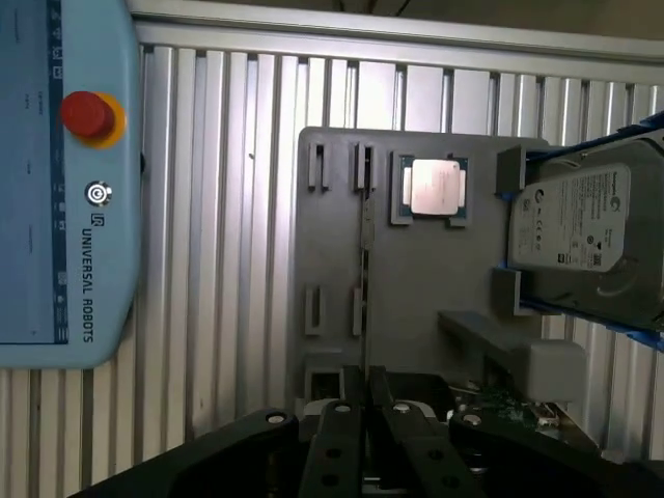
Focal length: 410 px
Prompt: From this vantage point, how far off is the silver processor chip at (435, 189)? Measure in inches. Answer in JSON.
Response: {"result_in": 12.4}

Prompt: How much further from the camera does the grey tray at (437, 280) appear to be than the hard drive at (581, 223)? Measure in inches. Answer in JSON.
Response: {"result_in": 3.4}

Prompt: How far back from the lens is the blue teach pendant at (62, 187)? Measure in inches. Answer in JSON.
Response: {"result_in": 11.0}

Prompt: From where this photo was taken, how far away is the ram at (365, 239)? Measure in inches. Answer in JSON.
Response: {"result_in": 12.7}

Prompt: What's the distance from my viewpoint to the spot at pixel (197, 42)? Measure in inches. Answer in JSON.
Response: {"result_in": 12.6}

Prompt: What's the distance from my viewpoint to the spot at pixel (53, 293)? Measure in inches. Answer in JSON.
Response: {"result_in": 11.1}

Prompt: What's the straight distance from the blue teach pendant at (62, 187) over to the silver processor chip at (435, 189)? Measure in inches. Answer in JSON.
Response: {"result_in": 10.5}

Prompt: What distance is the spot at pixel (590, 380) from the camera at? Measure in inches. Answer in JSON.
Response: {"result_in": 14.0}

